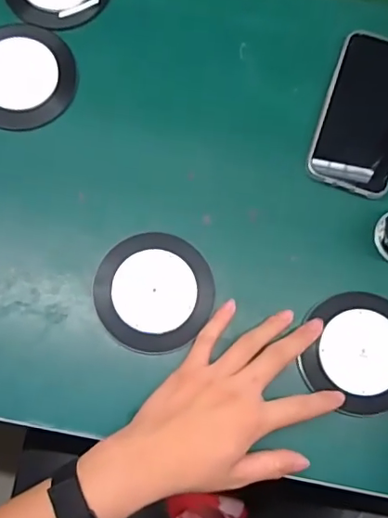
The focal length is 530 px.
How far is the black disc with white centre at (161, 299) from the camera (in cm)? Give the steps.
Opposite edges: (93, 292), (215, 292)
Real span ≈ 10.2 cm
Apparent span = 215 − 93 = 122 px
Distance = focal length × real span ÷ apparent span = 530 × 10.2 ÷ 122 = 44.3 cm
